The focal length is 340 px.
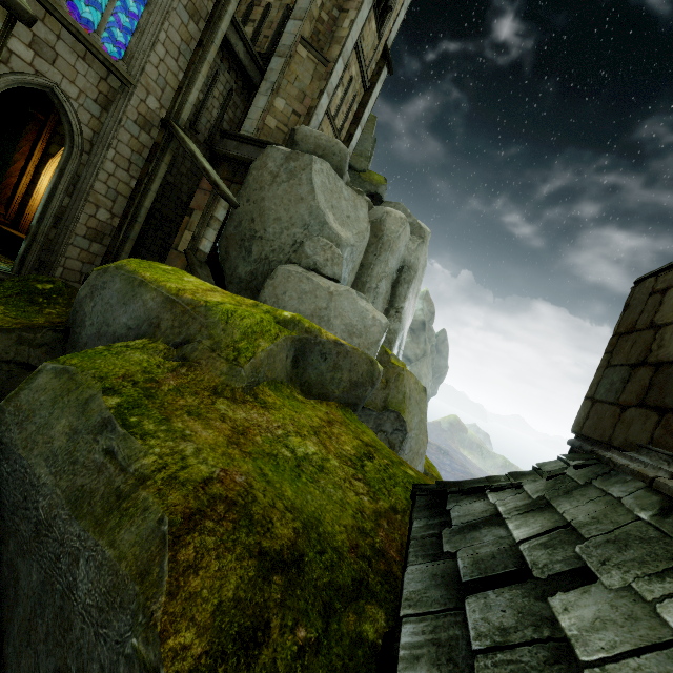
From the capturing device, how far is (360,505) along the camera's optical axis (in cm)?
332

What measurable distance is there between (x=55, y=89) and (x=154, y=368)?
32.6 feet

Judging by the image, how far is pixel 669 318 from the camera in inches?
119

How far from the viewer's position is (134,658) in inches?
64.0

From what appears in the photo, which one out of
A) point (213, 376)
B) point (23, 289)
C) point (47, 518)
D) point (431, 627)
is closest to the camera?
point (431, 627)

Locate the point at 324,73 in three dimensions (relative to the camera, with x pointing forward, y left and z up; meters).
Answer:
(14.66, 0.53, 11.48)

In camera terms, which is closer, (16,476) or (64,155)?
(16,476)

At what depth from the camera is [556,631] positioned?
4.87ft

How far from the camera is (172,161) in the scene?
1251 cm

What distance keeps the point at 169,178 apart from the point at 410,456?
14699mm

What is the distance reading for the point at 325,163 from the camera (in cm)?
1265

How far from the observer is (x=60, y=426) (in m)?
3.03

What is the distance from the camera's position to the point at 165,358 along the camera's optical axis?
4309 mm

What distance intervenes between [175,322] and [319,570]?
12.0 ft

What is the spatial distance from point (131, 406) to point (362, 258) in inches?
548

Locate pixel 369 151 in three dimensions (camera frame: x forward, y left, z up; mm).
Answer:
(22859, -2250, 12537)

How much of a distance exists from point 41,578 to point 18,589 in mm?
605

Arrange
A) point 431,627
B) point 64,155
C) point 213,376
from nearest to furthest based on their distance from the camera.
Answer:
point 431,627, point 213,376, point 64,155

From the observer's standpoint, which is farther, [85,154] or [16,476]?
[85,154]

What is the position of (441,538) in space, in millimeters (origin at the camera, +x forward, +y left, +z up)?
(2703, -841, -1626)

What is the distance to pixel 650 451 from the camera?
2516mm

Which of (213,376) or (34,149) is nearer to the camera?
(213,376)

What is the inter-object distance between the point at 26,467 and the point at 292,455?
2.30m
